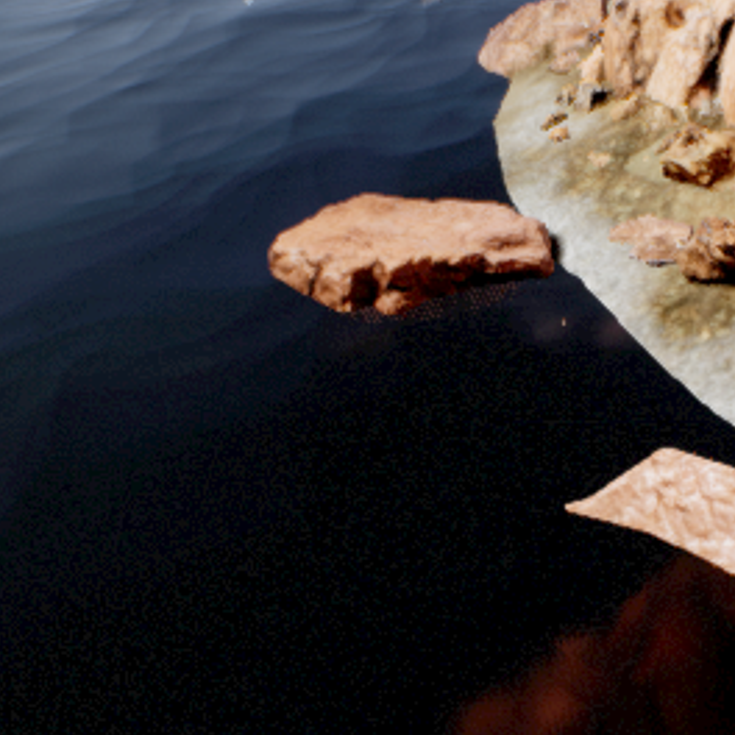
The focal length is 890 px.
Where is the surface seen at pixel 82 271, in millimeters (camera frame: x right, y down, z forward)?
(-5323, -1768, 19378)

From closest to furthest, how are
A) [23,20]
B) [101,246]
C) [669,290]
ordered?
[669,290] → [101,246] → [23,20]

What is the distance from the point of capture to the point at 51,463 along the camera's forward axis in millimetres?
14278

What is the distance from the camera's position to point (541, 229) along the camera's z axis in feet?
52.8

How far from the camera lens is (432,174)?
20.0 meters

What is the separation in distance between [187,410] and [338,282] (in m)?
3.37

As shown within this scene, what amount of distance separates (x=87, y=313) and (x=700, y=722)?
13469 millimetres

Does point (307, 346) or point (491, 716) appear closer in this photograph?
point (491, 716)

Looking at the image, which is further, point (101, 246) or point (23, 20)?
point (23, 20)

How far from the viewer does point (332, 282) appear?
1602 cm

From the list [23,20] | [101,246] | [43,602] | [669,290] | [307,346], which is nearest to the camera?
[43,602]

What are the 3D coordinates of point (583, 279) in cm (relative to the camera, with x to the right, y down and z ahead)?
(380, -150, 1522)

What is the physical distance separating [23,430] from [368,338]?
5.43m

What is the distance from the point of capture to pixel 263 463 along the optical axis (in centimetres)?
1313

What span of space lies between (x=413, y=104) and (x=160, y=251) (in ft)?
26.7

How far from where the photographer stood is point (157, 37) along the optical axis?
33.2 metres

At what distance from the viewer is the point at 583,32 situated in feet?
78.2

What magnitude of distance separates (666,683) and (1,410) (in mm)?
11544

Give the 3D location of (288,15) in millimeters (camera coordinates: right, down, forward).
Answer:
(-2292, -11867, 32895)

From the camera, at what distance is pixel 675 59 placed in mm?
17241

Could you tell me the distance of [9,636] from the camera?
37.8ft

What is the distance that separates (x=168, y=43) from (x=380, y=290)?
20.0m

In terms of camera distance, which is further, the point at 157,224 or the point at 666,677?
the point at 157,224
